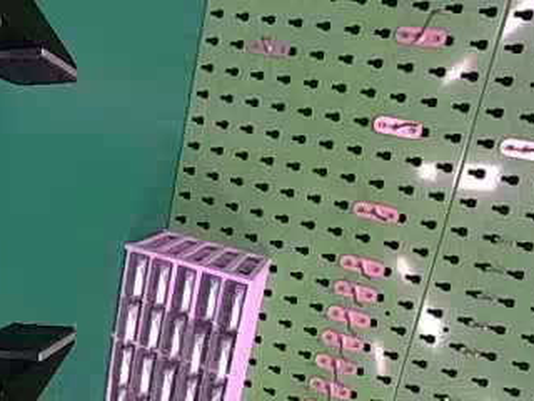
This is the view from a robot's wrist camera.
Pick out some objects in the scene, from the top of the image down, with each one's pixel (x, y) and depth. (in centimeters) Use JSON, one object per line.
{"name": "pink pegboard hook", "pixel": [406, 35], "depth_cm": 59.7}
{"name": "pink pegboard hook", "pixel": [267, 45], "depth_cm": 65.0}
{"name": "pink pegboard hook", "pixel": [382, 124], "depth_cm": 61.8}
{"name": "green metal pegboard", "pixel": [317, 132], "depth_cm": 64.5}
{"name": "pink pegboard hook", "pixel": [367, 211], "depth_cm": 63.6}
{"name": "pink pegboard hook", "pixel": [374, 269], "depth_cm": 64.6}
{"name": "pink pegboard hook", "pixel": [362, 296], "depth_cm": 65.4}
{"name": "pink drawer cabinet", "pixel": [189, 308], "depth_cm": 57.0}
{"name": "pink pegboard hook", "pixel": [352, 318], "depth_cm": 66.3}
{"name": "pink pegboard hook", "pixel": [331, 338], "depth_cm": 67.7}
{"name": "pink pegboard hook", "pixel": [329, 363], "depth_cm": 68.3}

